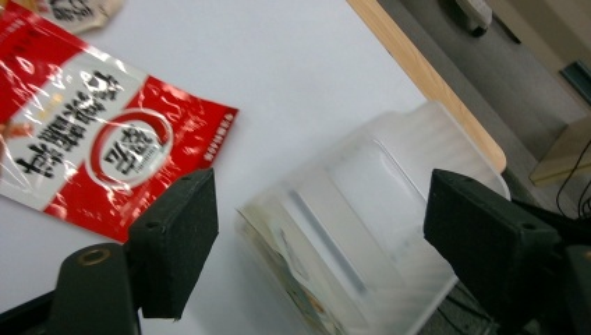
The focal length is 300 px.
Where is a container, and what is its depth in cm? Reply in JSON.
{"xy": [377, 210], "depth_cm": 33.8}
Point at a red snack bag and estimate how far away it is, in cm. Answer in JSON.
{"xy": [89, 140], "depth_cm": 26.5}
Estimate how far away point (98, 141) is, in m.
0.267
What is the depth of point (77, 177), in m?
0.251
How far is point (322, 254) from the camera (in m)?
0.298
